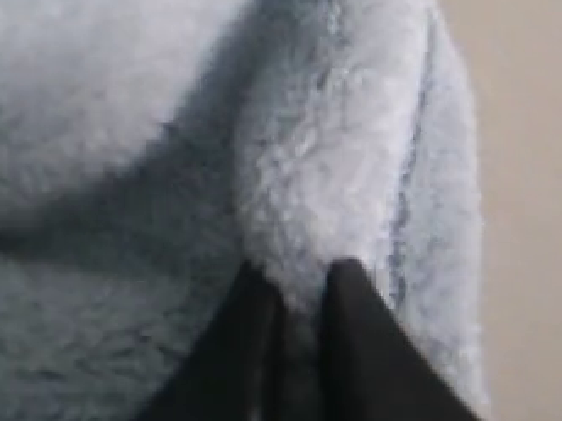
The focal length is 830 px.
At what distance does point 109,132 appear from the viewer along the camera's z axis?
12.6cm

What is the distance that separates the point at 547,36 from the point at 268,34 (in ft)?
0.171

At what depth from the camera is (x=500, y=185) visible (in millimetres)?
143

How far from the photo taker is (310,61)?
0.122 metres

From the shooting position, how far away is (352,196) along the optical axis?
11.8 centimetres

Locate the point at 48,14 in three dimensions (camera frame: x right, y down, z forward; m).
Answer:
(-0.034, -0.029, 0.122)

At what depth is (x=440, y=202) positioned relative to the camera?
133 mm

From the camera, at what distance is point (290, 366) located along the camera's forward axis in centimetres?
11.0

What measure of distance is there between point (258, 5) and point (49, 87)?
3.4cm

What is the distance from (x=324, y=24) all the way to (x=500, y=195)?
45 millimetres

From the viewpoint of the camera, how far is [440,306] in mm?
132

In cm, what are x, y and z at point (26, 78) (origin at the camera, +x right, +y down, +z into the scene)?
(-3.7, -1.9, 12.2)

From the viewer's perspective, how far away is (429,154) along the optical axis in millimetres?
133

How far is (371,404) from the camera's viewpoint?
0.082m

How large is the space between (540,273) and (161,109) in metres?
0.069

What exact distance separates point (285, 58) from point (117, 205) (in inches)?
1.34

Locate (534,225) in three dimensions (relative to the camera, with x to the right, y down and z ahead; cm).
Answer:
(4.3, 0.3, 14.3)

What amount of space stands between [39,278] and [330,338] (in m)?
0.052
